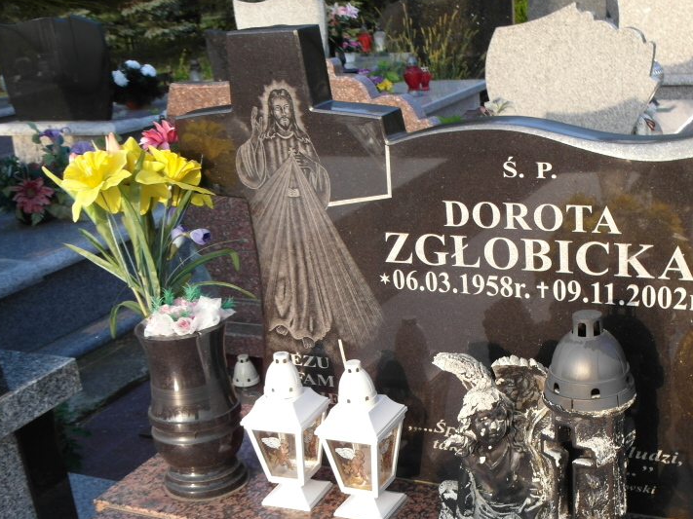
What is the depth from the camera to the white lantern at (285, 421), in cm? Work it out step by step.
Edge pixels: (284, 351), (288, 509)
Actual span across the view ≈ 22.7 cm
Apparent span = √((288 − 284)² + (509 − 351)²) = 158 px
Focal length ≈ 1040 px
Depth = focal length × actual span / apparent span = 1040 × 22.7 / 158 = 149.4 cm
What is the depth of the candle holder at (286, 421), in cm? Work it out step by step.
Edge pixels: (282, 351), (288, 508)
Actual span across the view ≈ 22.7 cm
Apparent span = √((288 − 282)² + (508 − 351)²) = 157 px
Depth = focal length × actual span / apparent span = 1040 × 22.7 / 157 = 150.4 cm
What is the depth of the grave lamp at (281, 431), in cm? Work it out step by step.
Edge pixels: (284, 351), (287, 508)
Actual span across the view ≈ 22.7 cm
Apparent span = √((287 − 284)² + (508 − 351)²) = 157 px
Depth = focal length × actual span / apparent span = 1040 × 22.7 / 157 = 150.4 cm
